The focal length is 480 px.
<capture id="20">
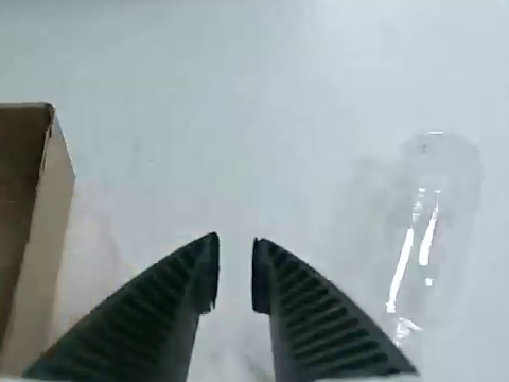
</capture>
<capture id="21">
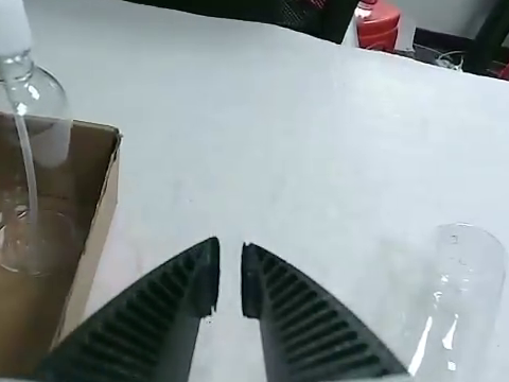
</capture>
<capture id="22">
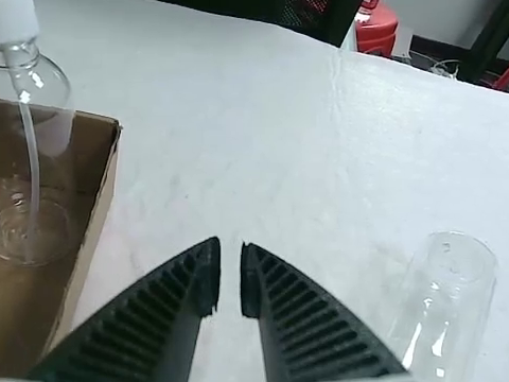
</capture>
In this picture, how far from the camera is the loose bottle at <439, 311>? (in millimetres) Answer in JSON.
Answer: {"answer_mm": 258}
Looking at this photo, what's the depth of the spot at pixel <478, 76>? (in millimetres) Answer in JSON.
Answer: {"answer_mm": 2001}
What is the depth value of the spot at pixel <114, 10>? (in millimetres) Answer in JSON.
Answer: {"answer_mm": 395}
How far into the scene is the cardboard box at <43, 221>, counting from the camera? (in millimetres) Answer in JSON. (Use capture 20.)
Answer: {"answer_mm": 191}
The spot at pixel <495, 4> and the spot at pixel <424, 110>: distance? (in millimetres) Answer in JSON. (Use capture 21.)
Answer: {"answer_mm": 1853}
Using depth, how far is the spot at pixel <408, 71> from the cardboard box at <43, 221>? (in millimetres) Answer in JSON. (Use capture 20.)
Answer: {"answer_mm": 261}
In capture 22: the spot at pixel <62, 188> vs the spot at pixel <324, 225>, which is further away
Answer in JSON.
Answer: {"answer": "spot at pixel <324, 225>"}
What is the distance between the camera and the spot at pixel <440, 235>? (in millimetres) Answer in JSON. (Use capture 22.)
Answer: {"answer_mm": 299}
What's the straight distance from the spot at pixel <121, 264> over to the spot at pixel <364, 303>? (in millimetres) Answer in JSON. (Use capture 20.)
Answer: {"answer_mm": 113}
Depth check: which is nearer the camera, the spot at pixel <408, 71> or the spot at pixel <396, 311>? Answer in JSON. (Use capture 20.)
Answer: {"answer": "spot at pixel <396, 311>"}
